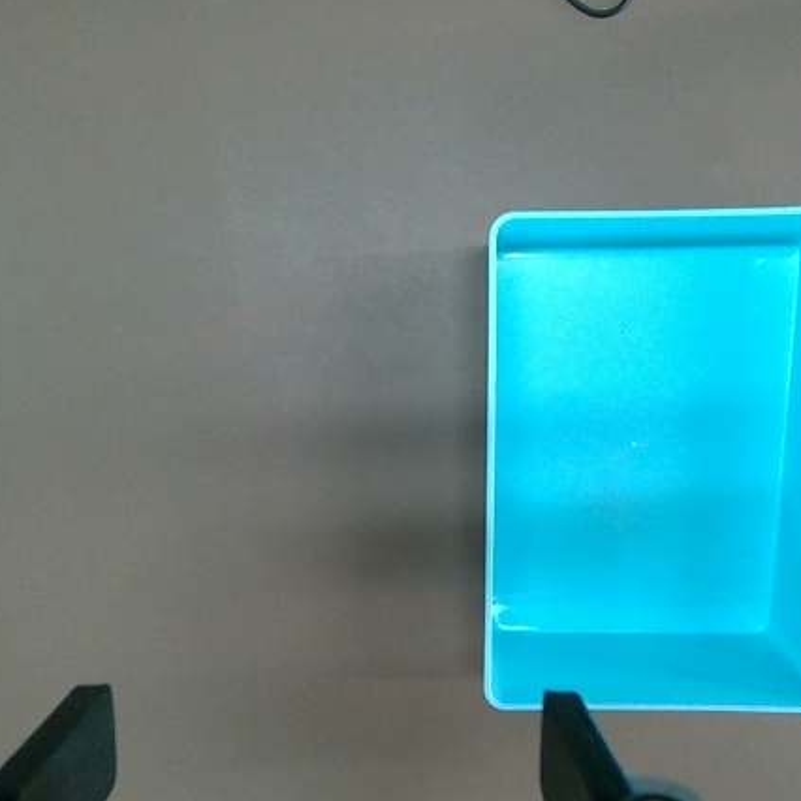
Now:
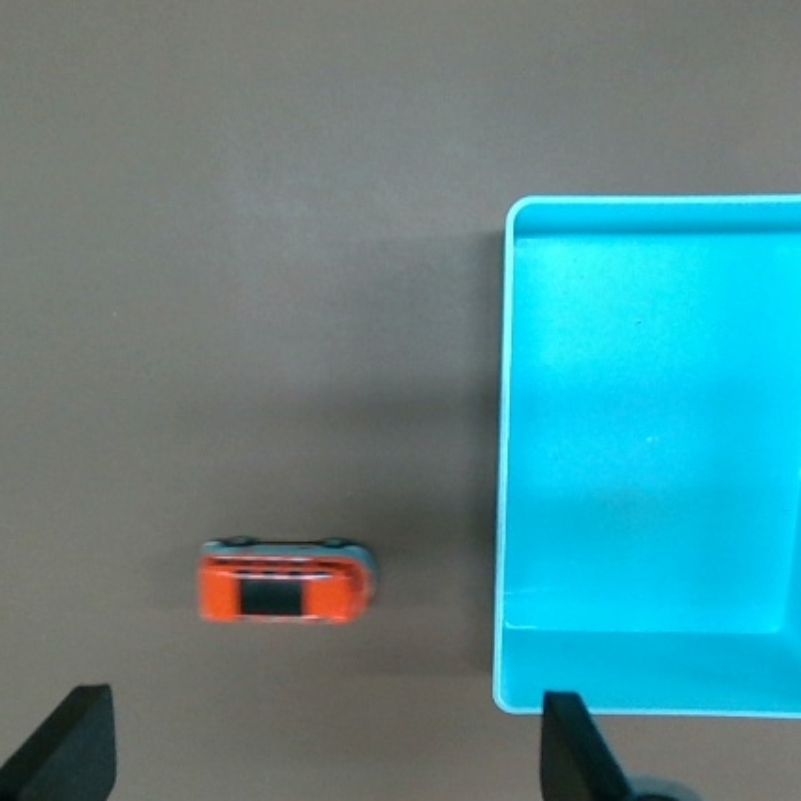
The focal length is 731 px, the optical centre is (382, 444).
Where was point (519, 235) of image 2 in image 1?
[504, 250]
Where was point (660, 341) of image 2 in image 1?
[642, 350]
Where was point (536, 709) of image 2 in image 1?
[530, 706]
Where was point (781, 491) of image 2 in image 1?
[762, 494]
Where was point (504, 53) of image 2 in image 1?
[488, 78]
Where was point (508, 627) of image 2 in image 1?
[499, 628]
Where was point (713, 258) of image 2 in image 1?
[691, 270]
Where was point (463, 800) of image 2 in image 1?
[459, 800]
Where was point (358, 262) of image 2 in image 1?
[351, 277]
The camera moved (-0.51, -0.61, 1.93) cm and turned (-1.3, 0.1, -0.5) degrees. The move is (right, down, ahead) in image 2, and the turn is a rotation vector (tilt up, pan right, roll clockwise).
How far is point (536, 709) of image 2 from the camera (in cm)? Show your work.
Match in image 1: (530, 706)
Lens distortion: small
Corrected for the turn = (530, 706) rotated by (1.3, -0.1, 0.5) degrees = (525, 689)
Disparity in y = 689 - 709 = -20 px
Pixels from centre = 689 - 444 = 245 px
Depth = (focal length · move down - pixels from centre · move ahead) / disparity = (731 · (-0.61) - 245 · 1.93) / (-20) = (-445.91 - 472.85) / (-20) = -918.76 / (-20) = 45.9 cm
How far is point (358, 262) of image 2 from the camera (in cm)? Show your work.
Match in image 1: (351, 277)
Lens distortion: small
Corrected for the turn = (351, 277) rotated by (1.3, -0.1, 0.5) degrees = (351, 259)
Disparity in x = 351 - 358 = -7 px, too small to triangulate
Depth ≈ 51.6 cm
